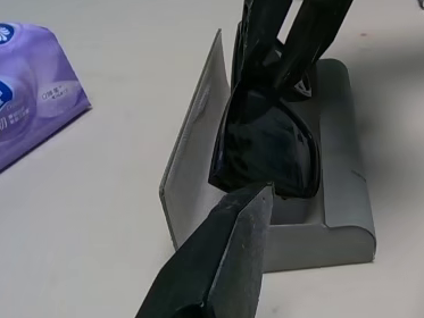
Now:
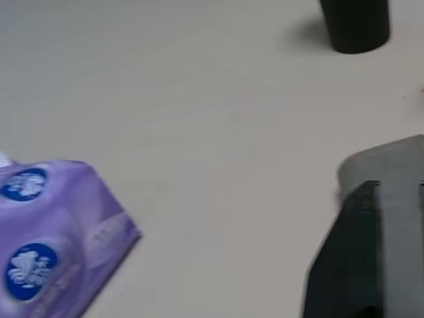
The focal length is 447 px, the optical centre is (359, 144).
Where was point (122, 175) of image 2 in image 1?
[87, 66]
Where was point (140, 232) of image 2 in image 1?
[89, 104]
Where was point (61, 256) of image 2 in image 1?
[15, 95]
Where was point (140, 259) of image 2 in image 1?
[85, 123]
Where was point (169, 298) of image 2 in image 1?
[101, 149]
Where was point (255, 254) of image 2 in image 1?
[179, 128]
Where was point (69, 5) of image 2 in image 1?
out of view
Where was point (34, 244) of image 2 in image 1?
out of view
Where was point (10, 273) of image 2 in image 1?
out of view
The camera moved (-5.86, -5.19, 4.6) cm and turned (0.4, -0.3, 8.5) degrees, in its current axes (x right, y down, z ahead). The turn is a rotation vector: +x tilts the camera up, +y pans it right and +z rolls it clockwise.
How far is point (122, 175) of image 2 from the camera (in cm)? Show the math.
Match in image 1: (87, 66)
Lens distortion: too large to triangulate
Estimated depth ≈ 32.8 cm
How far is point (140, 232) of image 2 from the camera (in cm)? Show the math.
Match in image 1: (89, 104)
Lens distortion: small
With the camera's turn undone = (89, 104) rotated by (-0.4, 0.3, -8.5) degrees = (90, 147)
Disparity in y = 147 - 232 = -85 px
Pixels from centre = 147 - 144 = 3 px
Depth = (focal length · move down - pixels from centre · move ahead) / disparity = (447 · (-5.19) - 3 · 4.6) / (-85) = (-2319.93 - 13.8) / (-85) = -2333.73 / (-85) = 27.5 cm
